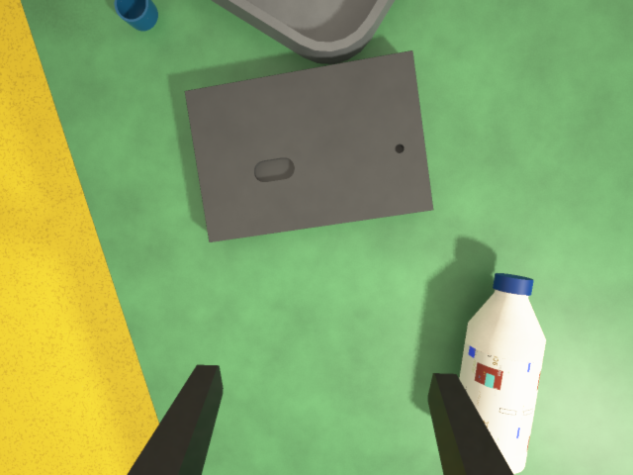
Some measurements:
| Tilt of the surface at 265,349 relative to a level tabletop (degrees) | 0 |
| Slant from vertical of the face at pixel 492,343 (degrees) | 51 |
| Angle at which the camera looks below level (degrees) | 84 |
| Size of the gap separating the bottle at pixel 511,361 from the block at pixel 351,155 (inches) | 3 |
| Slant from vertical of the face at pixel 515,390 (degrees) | 87 |
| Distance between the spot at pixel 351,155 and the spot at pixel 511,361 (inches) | 8 |
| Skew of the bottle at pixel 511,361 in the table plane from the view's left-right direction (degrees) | 83 |
